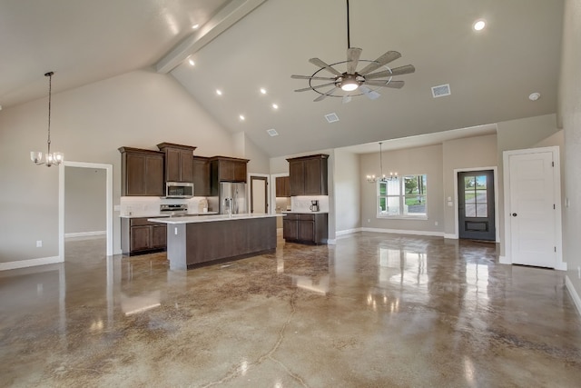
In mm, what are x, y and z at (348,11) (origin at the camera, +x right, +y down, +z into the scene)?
(846, -2676, 4383)

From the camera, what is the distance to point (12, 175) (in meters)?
5.82

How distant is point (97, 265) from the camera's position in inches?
235

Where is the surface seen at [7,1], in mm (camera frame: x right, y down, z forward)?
(-2551, -1736, 2695)

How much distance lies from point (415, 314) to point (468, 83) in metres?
4.19

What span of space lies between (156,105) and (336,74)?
5.90 m

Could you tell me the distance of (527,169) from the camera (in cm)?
541

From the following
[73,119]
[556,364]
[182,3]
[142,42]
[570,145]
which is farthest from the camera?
[73,119]

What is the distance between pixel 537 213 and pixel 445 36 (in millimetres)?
3510

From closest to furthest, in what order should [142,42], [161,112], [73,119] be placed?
1. [142,42]
2. [73,119]
3. [161,112]

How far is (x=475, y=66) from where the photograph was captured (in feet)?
16.1

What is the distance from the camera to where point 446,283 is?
4359mm

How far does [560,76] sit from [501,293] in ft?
10.9

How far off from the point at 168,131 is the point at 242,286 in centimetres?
549

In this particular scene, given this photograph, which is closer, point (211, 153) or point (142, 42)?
point (142, 42)

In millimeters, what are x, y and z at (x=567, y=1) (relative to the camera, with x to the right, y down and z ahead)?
(3171, -2200, 3416)

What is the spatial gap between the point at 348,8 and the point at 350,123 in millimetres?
3059

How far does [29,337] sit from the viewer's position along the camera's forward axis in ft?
9.17

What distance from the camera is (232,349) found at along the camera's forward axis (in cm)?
253

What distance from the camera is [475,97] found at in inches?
216

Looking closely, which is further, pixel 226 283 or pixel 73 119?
pixel 73 119

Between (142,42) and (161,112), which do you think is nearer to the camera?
(142,42)

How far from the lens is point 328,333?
2.82 metres
